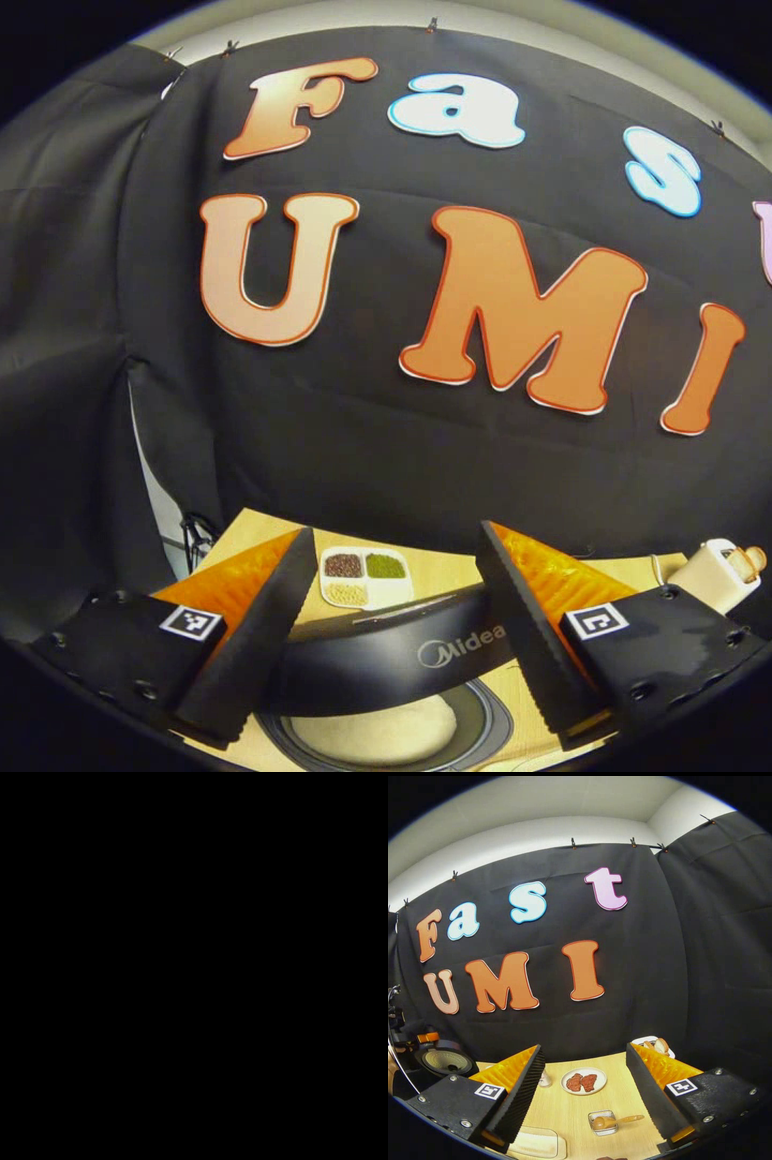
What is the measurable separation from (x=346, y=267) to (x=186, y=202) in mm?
401

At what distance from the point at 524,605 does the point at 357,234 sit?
1.761ft

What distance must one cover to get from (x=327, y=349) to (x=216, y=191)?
417mm

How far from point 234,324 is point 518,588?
619 millimetres

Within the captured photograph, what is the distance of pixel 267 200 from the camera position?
1.572 feet

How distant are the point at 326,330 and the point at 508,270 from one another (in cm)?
30.7

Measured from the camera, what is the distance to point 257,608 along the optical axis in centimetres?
7.9

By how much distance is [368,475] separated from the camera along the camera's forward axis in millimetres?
624

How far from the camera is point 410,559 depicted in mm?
563

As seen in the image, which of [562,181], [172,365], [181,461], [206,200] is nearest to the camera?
[562,181]

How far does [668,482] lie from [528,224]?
669 mm

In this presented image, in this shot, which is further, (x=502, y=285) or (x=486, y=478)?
(x=486, y=478)

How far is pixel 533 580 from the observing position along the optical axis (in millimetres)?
93

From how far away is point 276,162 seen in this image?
45.2 centimetres

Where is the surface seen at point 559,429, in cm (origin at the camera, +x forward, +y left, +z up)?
(53.7, -30.1, -8.5)

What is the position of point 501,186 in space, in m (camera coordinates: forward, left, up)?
(0.429, -0.178, 0.354)

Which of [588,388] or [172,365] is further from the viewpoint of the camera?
[172,365]

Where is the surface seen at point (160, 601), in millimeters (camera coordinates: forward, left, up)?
(65, 68, -73)

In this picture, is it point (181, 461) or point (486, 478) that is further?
point (181, 461)

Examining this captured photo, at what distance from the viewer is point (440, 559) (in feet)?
1.866

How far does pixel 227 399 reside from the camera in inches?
26.18

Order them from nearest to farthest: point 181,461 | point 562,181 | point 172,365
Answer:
point 562,181 → point 172,365 → point 181,461

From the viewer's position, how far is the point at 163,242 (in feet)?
1.757
